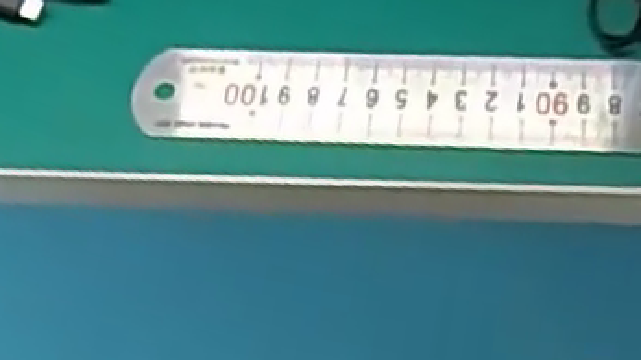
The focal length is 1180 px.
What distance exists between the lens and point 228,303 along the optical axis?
1.693m

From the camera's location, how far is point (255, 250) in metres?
1.654

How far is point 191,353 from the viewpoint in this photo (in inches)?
67.04

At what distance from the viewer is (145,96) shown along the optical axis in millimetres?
410

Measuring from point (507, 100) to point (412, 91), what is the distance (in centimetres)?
3.2

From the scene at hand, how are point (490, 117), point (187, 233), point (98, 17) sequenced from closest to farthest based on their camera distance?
point (490, 117) → point (98, 17) → point (187, 233)

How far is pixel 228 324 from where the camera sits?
1699 millimetres

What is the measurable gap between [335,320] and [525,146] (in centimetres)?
132.4

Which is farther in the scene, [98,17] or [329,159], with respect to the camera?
[98,17]

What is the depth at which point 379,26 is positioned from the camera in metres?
0.458

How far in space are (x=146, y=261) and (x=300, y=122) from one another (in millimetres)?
1305

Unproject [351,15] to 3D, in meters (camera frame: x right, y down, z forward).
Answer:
(0.012, -0.063, 0.456)

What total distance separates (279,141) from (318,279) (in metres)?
1.293

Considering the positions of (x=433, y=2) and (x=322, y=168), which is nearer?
(x=322, y=168)

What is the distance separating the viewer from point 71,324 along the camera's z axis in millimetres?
1679

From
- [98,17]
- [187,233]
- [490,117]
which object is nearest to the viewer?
[490,117]

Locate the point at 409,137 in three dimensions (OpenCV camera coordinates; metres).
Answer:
(0.029, -0.014, 0.387)

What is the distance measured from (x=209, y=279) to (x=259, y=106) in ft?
4.241

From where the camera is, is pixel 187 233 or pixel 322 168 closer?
pixel 322 168

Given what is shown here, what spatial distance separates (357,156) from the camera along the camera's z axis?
0.391m

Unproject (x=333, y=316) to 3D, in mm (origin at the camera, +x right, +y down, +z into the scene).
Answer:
(19, 195, 1688)

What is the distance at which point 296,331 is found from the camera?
1.689 m

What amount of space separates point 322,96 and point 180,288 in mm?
1311
